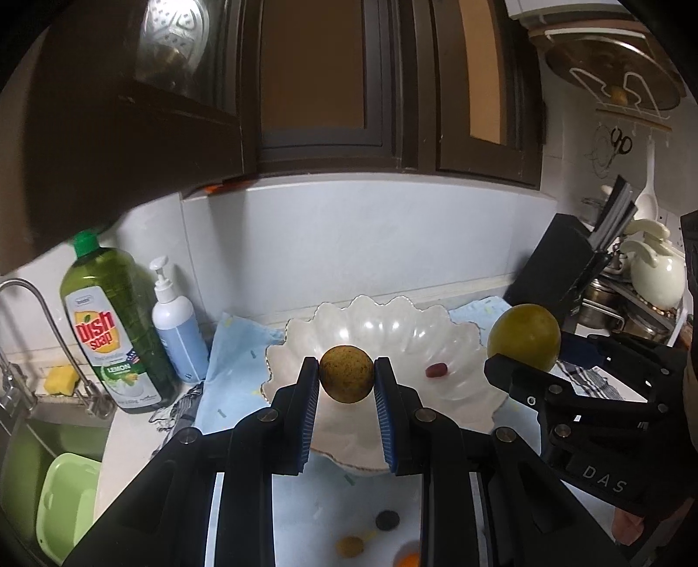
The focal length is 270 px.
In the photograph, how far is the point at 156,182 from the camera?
11.5 centimetres

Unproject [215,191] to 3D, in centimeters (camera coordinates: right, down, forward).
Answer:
(-17.2, -14.0, 30.7)

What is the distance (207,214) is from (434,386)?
37.6cm

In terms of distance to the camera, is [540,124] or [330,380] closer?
[330,380]

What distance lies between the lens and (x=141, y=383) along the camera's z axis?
258mm

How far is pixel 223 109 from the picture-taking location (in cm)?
22.2

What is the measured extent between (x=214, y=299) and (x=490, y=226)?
50.0 cm

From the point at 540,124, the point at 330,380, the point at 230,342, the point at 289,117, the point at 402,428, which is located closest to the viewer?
the point at 402,428

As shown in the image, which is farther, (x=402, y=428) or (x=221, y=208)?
(x=221, y=208)

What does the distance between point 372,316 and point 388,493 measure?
26.1cm

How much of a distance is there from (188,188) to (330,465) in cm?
28.7

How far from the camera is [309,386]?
0.096m

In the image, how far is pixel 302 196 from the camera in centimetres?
33.4

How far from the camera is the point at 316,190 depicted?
13.24 inches

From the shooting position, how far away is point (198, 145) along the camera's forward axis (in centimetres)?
16.2

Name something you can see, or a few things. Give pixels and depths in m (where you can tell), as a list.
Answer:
- small speckled yellow-brown fruit (346, 374): 0.112 m
- dish soap bottle (109, 327)
- white scalloped bowl (458, 344): 0.353 m
- small dark red fruit (436, 370): 0.343 m
- pump bottle (176, 322): 0.284 m

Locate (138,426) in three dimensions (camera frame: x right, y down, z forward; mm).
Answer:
(-287, 180, 254)

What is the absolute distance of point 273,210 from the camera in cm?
33.1
